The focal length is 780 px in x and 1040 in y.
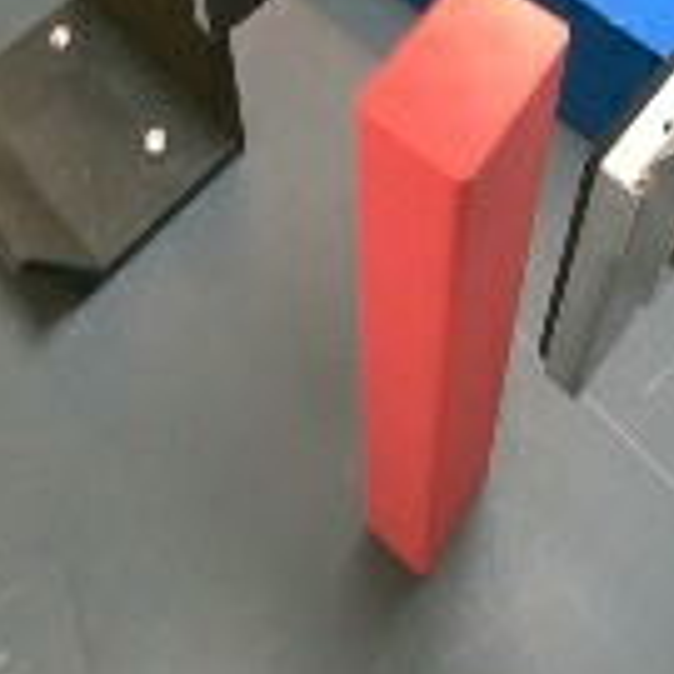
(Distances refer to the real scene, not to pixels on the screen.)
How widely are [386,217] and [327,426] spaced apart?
138 mm

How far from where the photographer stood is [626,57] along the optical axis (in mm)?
304

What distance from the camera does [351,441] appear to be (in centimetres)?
28.8

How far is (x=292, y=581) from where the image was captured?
26.8 centimetres

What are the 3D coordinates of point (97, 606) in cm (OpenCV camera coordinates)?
(-8.1, 6.8, 26.7)

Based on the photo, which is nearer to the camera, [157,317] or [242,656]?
[242,656]

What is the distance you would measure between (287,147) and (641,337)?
0.16 m

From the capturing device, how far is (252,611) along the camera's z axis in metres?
0.26

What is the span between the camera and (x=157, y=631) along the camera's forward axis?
263 mm

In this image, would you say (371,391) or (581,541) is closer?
(371,391)

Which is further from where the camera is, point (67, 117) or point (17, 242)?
point (67, 117)

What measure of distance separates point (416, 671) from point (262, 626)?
52 mm

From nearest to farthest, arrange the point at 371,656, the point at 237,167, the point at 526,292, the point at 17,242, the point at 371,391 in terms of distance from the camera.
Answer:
the point at 371,391 < the point at 371,656 < the point at 17,242 < the point at 526,292 < the point at 237,167

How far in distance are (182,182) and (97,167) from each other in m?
0.04

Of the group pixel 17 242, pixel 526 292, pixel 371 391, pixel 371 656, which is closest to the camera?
pixel 371 391

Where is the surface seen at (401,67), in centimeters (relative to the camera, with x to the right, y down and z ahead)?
(1.3, -4.0, 15.1)

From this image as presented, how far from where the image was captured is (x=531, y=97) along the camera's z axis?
0.15 m

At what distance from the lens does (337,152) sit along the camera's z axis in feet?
1.14

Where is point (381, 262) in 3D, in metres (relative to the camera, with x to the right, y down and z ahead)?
(0.010, -0.012, 0.171)

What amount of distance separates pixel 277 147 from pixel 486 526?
159 mm

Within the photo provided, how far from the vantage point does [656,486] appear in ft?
0.90

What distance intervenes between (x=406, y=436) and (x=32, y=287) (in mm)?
188

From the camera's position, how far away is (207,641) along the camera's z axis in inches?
10.26
